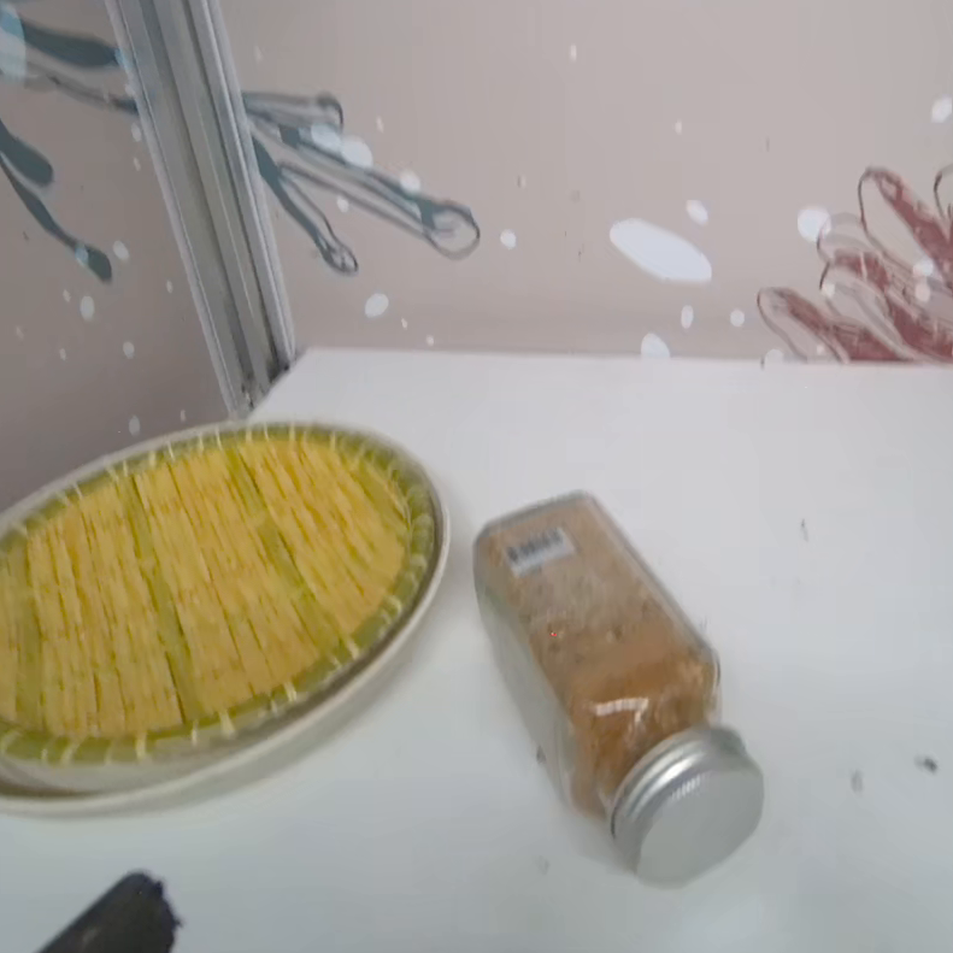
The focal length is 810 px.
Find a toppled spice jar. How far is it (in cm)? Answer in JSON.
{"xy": [610, 668], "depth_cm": 22.8}
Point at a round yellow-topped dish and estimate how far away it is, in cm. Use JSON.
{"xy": [209, 583], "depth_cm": 32.4}
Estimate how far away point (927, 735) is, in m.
0.263
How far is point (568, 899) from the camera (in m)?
0.226
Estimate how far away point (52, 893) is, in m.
0.236
